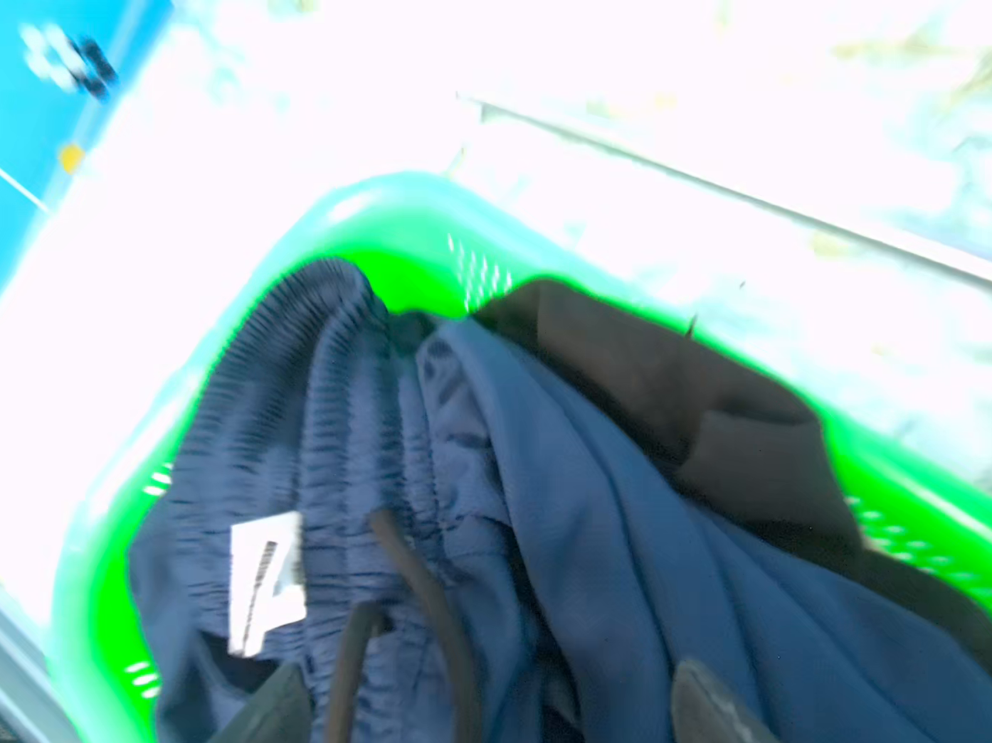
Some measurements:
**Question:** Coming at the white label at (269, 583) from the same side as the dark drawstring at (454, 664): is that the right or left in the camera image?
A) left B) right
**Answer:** B) right

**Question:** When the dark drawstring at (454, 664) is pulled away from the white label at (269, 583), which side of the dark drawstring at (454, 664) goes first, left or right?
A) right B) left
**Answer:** A) right

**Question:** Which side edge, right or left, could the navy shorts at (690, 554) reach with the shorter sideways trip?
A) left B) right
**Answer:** B) right

